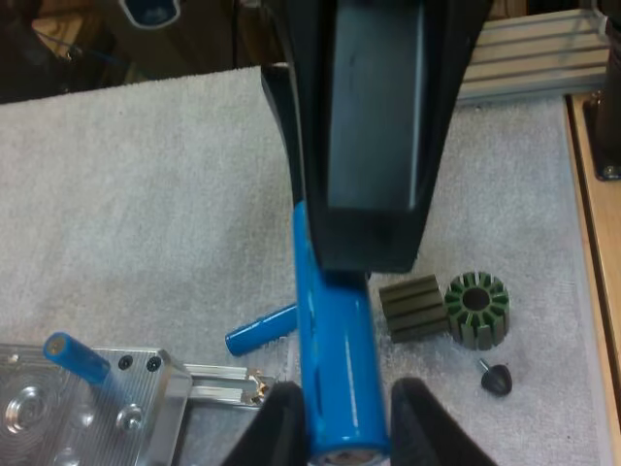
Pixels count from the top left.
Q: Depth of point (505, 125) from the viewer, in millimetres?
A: About 493mm from the camera.
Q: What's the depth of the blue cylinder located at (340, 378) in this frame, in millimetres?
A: About 103mm from the camera.
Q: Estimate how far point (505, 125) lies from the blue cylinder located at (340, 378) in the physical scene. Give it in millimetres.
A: About 434mm apart.
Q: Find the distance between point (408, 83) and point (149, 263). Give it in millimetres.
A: Just about 423mm.
